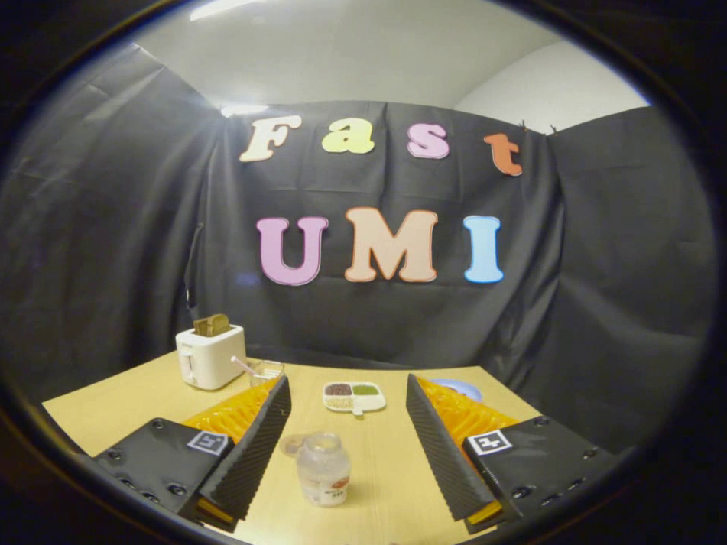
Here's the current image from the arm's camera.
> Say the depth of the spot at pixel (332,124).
~989 mm
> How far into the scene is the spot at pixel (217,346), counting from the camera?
~520 mm
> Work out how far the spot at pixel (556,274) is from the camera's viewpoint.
~825 mm
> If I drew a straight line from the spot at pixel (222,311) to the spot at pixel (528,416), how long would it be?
~1150 mm
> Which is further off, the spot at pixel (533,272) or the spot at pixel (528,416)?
the spot at pixel (533,272)
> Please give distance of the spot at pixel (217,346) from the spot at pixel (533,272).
~1125 mm
